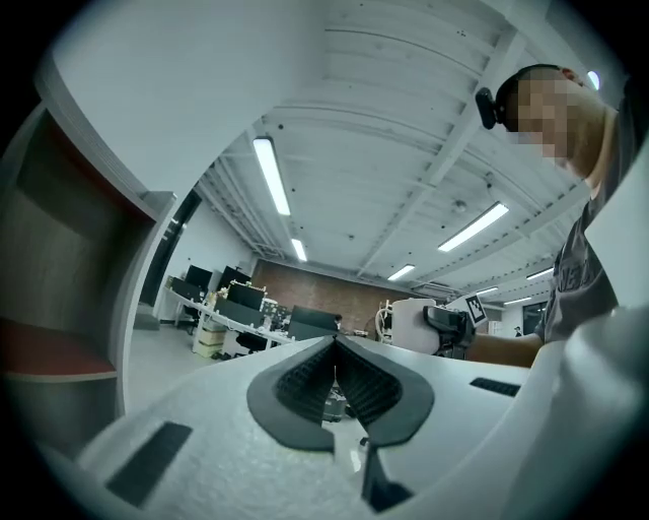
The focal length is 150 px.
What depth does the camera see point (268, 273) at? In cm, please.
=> 487.5 centimetres
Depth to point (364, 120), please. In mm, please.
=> 1172 millimetres
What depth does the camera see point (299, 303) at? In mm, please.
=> 4654 millimetres
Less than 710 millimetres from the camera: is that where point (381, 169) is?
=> No
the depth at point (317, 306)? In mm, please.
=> 4629 millimetres
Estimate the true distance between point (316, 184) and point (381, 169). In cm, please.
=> 96.8 centimetres
